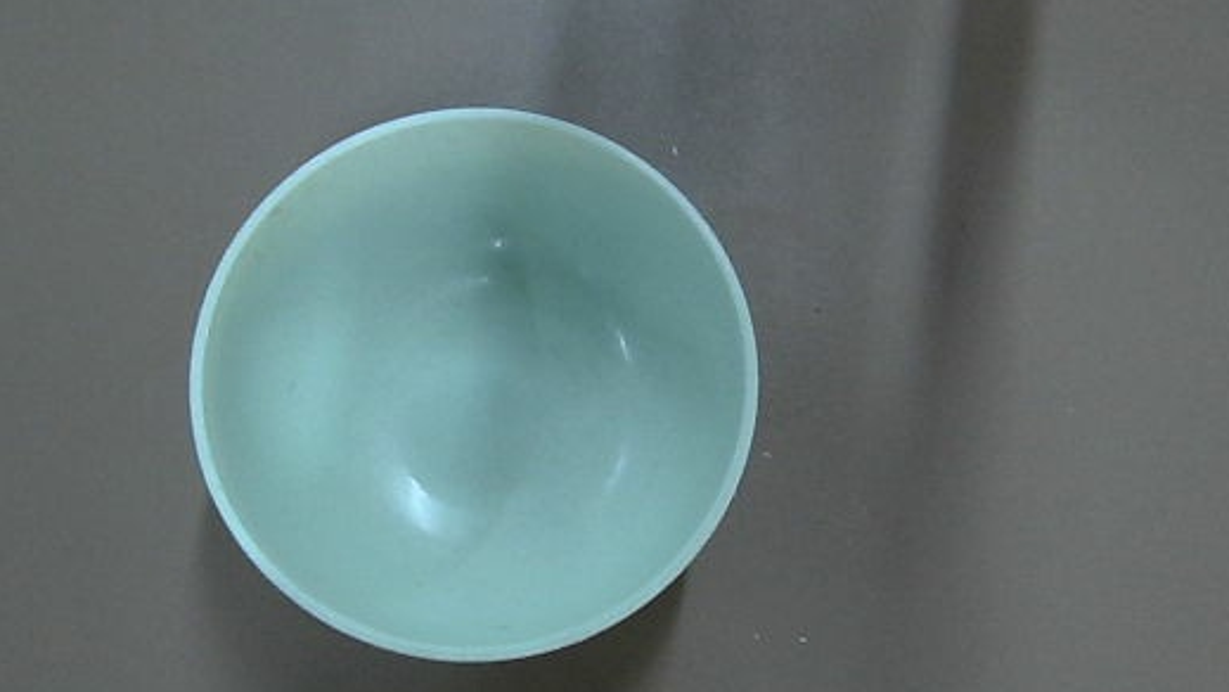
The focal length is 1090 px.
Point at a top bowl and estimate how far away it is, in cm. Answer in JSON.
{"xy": [477, 366], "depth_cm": 31.4}
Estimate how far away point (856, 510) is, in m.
0.313
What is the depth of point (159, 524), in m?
0.308
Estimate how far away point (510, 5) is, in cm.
34.1
